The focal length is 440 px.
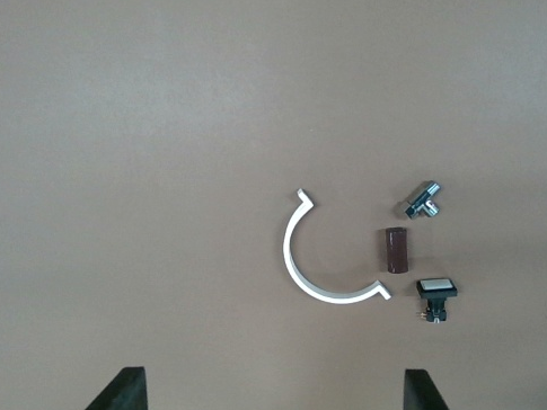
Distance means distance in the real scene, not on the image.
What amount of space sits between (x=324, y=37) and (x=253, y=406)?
1.828ft

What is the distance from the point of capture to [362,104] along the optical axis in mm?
590

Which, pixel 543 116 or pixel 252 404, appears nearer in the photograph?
pixel 543 116

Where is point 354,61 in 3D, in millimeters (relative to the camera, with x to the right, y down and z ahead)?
(108, -190, 582)

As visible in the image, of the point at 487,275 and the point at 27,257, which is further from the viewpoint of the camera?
the point at 27,257

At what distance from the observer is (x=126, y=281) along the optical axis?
0.666 metres

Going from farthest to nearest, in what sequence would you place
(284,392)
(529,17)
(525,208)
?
(284,392) → (525,208) → (529,17)

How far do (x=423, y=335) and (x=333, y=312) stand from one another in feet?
0.461

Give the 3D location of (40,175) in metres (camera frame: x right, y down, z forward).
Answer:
(-0.335, -0.042, 0.653)

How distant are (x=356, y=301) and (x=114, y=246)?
0.368 m

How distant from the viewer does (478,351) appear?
0.629 meters

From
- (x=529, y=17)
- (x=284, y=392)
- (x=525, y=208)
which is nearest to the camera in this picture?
(x=529, y=17)

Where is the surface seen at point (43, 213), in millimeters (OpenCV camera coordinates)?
(-337, 13, 662)

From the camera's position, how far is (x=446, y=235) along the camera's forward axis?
23.86 inches

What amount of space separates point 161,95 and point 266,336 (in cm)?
38.0

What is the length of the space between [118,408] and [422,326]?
58.1cm

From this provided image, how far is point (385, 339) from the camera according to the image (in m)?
0.640

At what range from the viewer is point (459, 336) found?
0.628m

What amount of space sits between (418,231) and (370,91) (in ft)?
0.674

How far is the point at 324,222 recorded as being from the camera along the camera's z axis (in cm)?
62.1

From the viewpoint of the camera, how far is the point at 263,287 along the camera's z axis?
646 millimetres

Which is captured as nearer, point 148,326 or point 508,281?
point 508,281

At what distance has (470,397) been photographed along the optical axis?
0.641 m
